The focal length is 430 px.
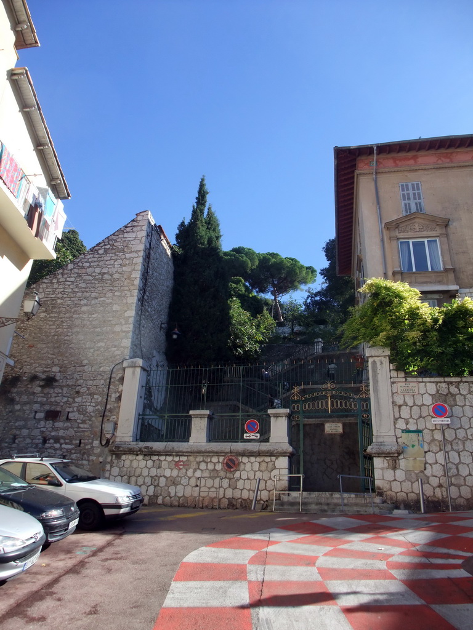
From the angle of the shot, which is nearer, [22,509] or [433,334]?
[22,509]

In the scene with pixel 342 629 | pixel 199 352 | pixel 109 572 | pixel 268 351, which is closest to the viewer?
pixel 342 629

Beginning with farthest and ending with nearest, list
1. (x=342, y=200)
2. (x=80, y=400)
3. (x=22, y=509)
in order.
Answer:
(x=342, y=200)
(x=80, y=400)
(x=22, y=509)

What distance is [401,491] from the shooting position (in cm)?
975

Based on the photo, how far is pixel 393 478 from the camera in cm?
982

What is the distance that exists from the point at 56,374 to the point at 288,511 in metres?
8.45

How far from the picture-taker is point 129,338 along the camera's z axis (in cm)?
1389

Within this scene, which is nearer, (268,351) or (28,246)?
(28,246)

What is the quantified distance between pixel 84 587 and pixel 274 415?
6849 mm

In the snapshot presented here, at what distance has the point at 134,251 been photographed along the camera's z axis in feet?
50.1

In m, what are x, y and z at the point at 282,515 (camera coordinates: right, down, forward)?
(0.98, 4.30, 9.22)

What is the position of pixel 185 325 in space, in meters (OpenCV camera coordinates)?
(-2.12, 0.42, 17.92)

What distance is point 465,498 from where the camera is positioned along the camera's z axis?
9.47 metres

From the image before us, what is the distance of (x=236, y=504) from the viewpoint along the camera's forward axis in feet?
34.7

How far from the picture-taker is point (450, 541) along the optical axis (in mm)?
6113

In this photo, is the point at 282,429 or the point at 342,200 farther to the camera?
the point at 342,200

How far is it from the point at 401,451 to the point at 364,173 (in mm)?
12551

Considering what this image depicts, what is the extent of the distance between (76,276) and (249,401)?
7.67 m

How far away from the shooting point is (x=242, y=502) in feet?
34.6

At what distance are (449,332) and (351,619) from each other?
349 inches

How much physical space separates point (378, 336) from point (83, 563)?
8.63 meters

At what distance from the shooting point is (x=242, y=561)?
17.6ft

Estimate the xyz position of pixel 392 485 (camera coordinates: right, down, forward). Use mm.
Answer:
(3546, 3883, 9797)
